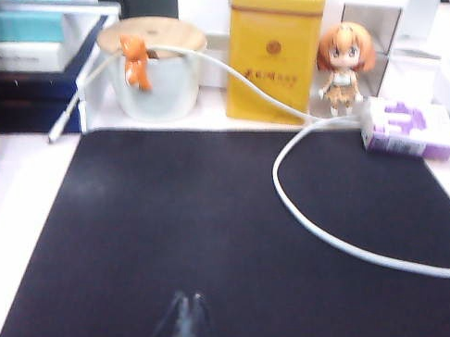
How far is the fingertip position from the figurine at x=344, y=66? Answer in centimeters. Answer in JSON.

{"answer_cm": 36.3}

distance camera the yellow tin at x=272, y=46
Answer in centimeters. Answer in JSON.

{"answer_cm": 39.6}

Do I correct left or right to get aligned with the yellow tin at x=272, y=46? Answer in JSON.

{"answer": "right"}

